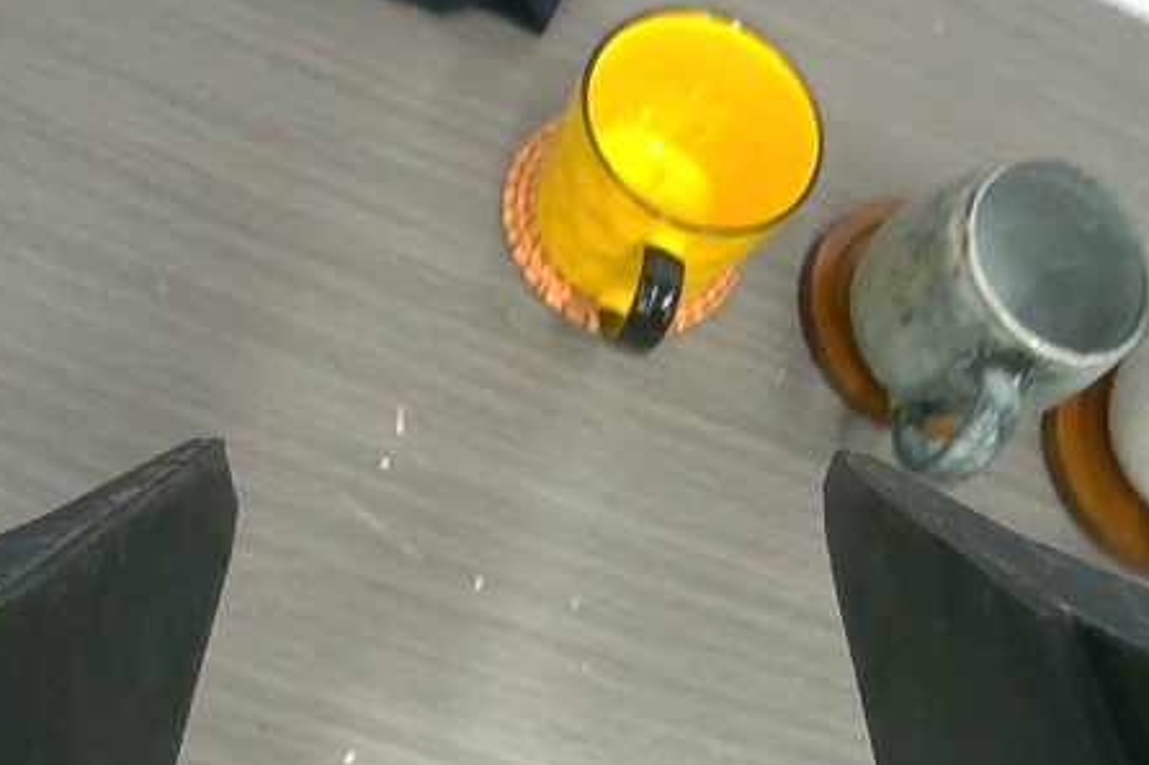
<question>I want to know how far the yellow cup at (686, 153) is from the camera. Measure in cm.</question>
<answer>Estimated at 42.0 cm.</answer>
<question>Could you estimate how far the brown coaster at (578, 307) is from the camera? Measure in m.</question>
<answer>The brown coaster at (578, 307) sits about 0.406 m away.</answer>
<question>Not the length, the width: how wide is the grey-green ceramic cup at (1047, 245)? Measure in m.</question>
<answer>The grey-green ceramic cup at (1047, 245): about 0.108 m.</answer>
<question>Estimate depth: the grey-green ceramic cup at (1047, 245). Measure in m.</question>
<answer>0.385 m or so.</answer>
